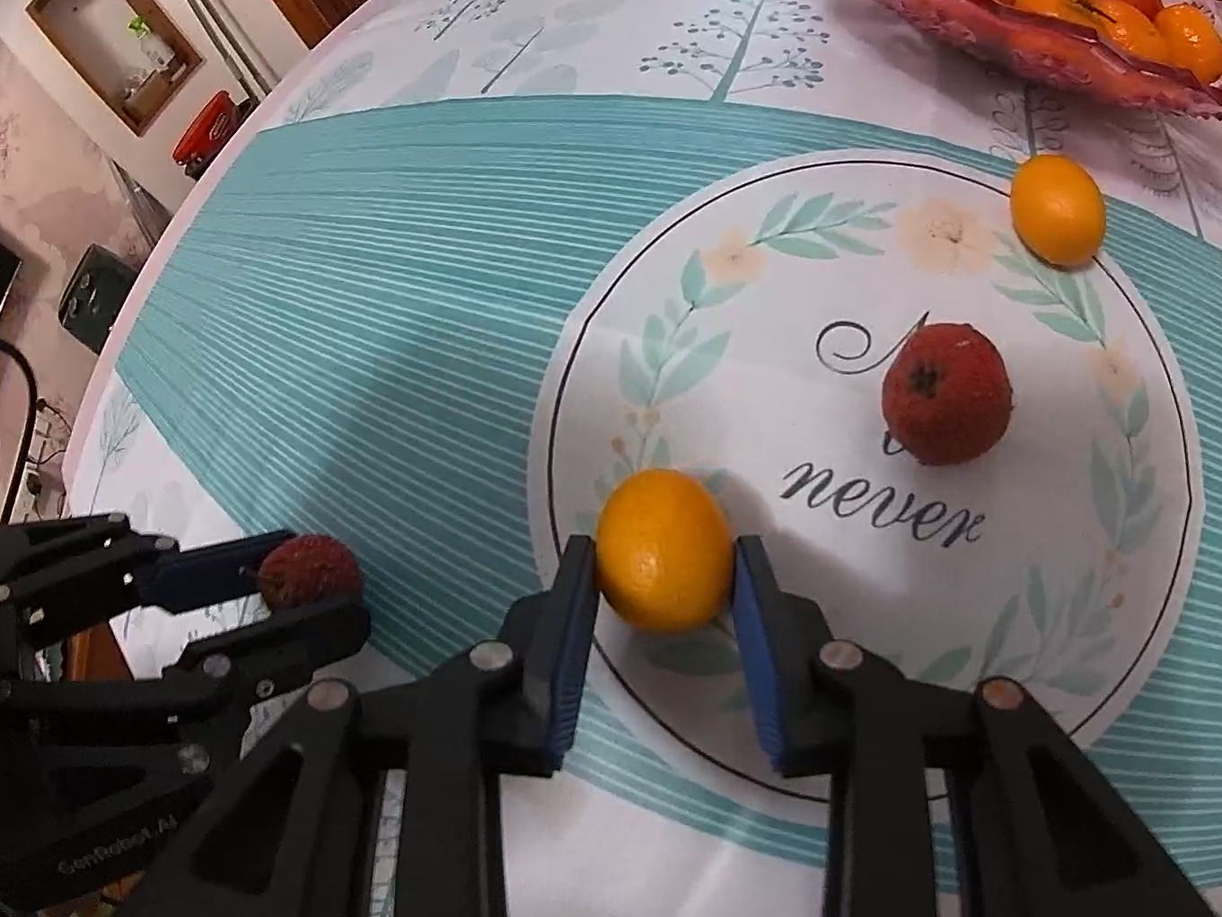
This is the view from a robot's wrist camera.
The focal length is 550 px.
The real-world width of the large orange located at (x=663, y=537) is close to 2.9 centimeters.
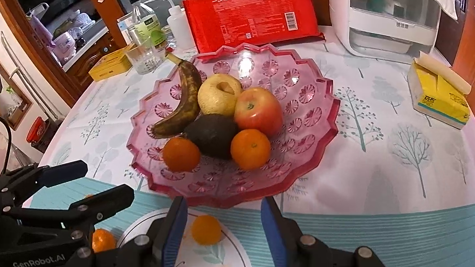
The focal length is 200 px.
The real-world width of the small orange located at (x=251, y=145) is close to 4.5 centimeters.
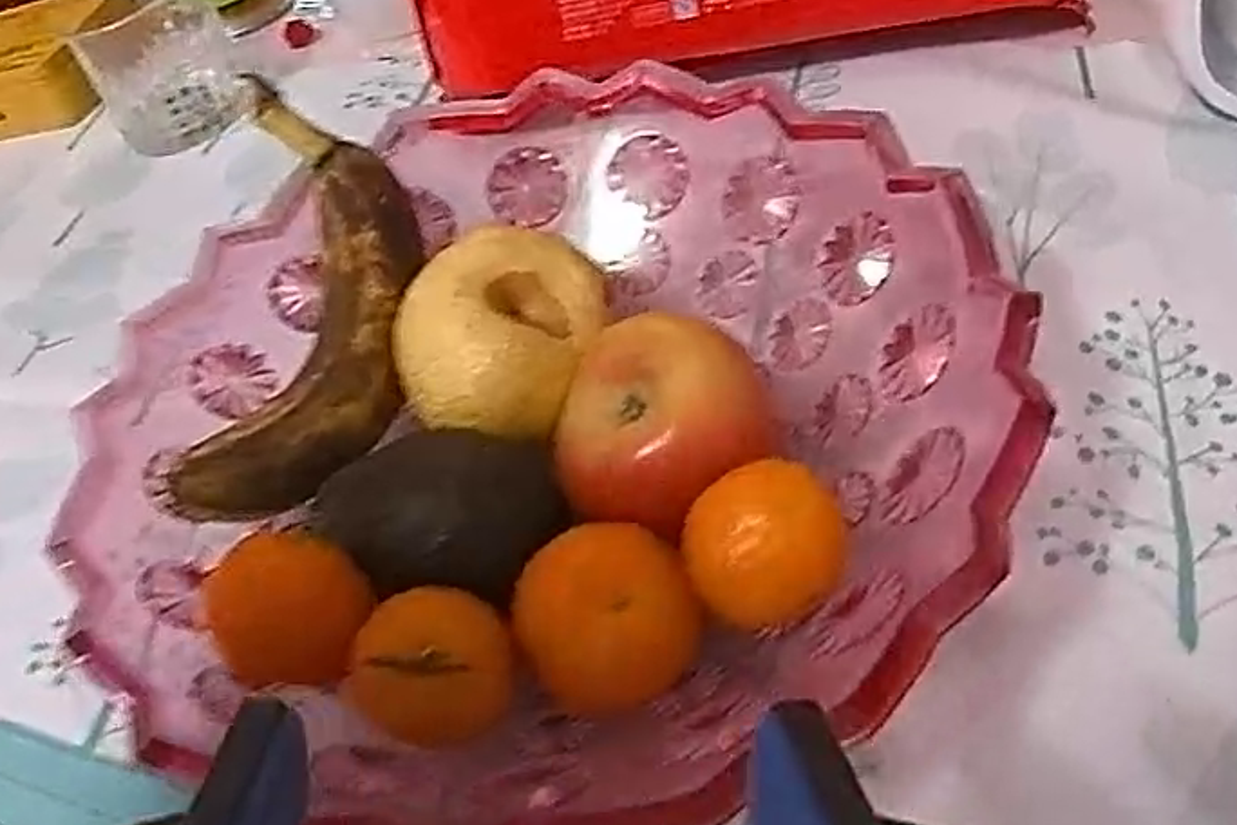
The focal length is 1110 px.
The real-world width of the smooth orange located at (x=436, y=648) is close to 3.9 centimeters.
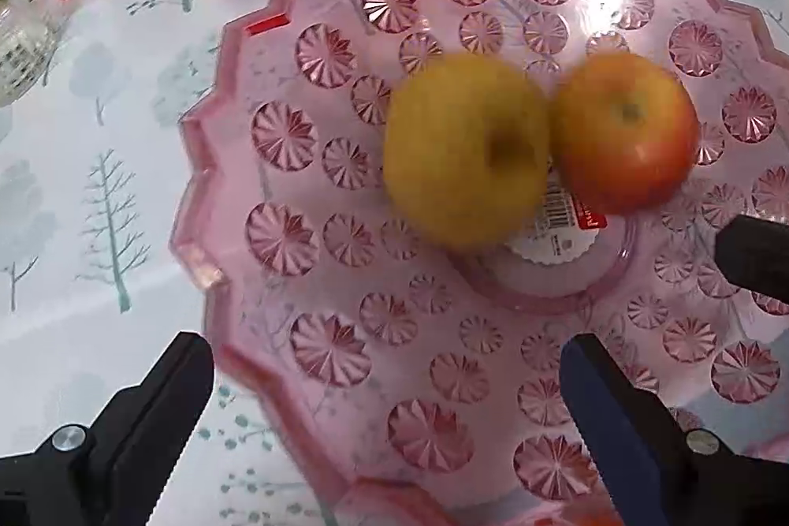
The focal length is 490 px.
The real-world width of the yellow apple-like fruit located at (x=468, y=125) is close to 6.2 centimeters.
